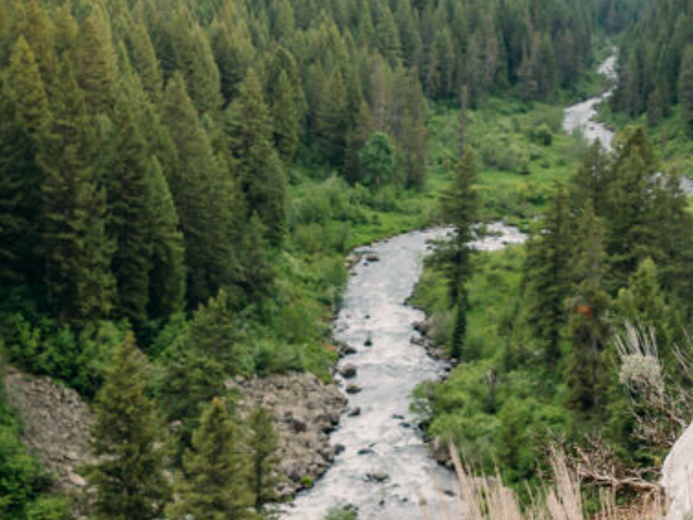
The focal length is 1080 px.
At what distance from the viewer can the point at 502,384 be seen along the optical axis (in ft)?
141

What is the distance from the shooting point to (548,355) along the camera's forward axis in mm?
43390

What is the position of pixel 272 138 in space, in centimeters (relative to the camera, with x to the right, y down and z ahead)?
(-499, -871, 7880)

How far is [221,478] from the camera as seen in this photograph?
26354mm

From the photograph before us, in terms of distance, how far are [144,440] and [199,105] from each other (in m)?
49.5

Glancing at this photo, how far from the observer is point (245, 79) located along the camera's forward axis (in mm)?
76239

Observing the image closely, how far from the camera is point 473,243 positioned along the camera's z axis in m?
66.4

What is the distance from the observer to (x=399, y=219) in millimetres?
77164

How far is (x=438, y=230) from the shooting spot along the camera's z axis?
75042mm

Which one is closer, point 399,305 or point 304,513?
point 304,513

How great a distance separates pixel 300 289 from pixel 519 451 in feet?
86.7

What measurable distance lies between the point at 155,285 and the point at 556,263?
20.4m

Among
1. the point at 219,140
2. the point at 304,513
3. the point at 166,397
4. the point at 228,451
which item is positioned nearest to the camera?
the point at 228,451

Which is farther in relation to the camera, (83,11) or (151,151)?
(83,11)

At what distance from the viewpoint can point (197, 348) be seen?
4538 cm

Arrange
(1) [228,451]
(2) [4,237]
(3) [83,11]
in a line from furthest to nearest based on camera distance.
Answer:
(3) [83,11] > (2) [4,237] > (1) [228,451]

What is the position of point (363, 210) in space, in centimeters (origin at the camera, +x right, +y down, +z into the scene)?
(131, -353, 7700)

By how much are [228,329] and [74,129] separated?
13156 millimetres

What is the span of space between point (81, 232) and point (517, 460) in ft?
78.1

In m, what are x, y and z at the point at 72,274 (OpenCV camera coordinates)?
(-11.63, 0.48, 50.95)

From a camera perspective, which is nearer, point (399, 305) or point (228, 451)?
point (228, 451)

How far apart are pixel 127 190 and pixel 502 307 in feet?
60.3

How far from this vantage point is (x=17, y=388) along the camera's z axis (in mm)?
48026
